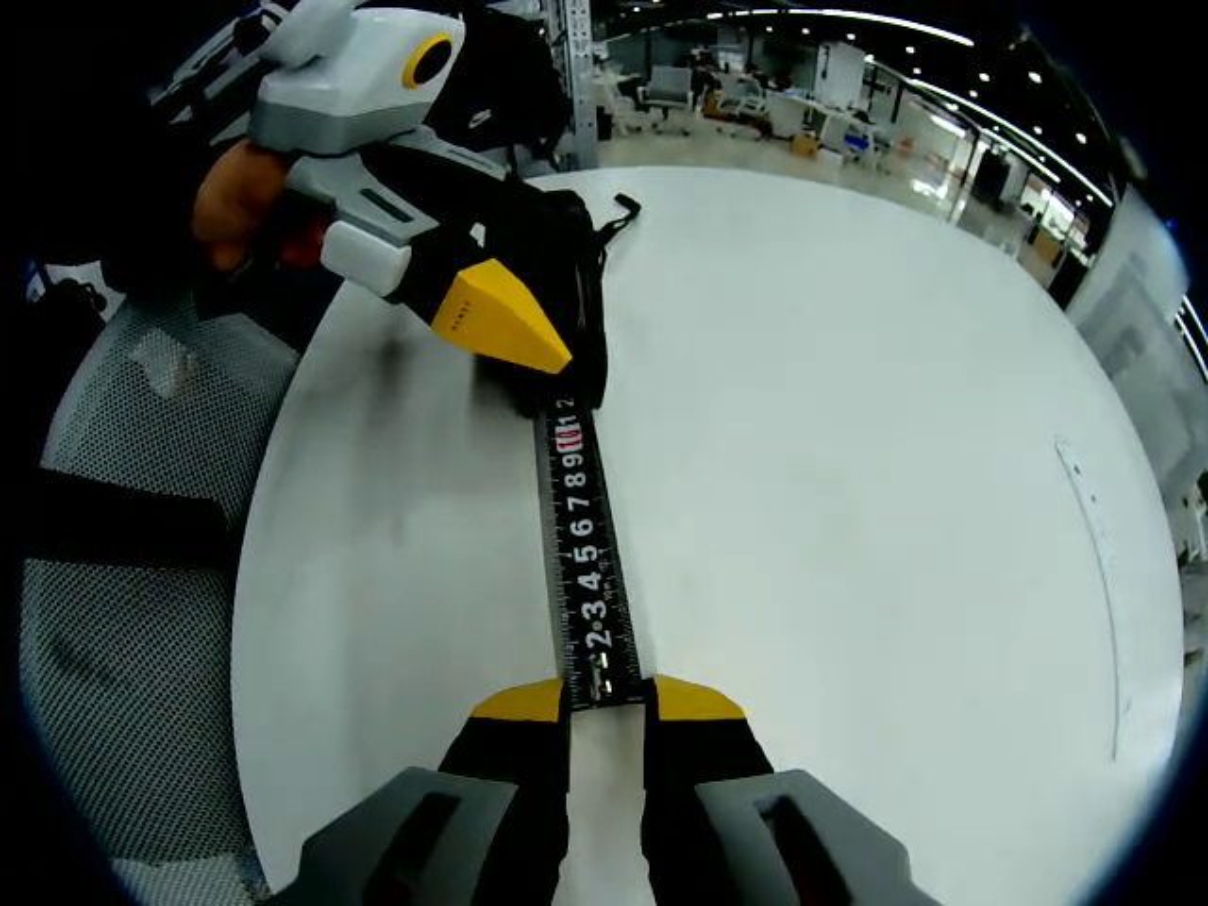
the tape measure physical width: 23 mm.
the tape measure z-depth: 115 mm.
